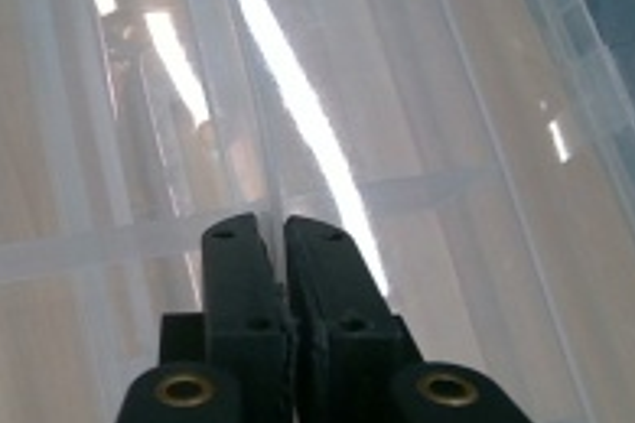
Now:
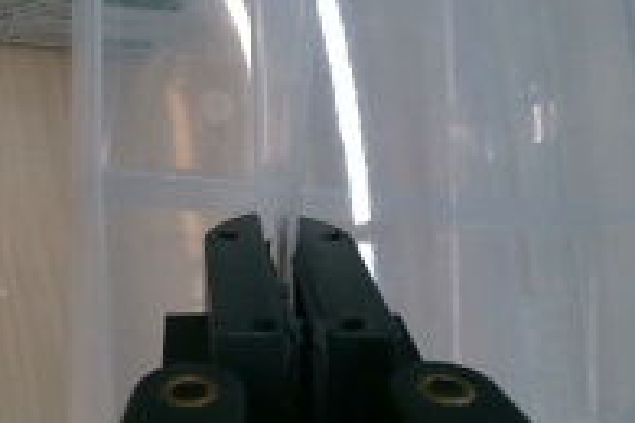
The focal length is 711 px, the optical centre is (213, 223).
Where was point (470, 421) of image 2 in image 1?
on the gripper
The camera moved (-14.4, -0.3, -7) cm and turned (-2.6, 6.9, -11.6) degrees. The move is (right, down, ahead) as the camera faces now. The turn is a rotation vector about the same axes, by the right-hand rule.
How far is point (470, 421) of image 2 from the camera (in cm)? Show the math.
In image 1: it moves with the camera, so can't triangulate
Estimated depth ≈ 6.7 cm
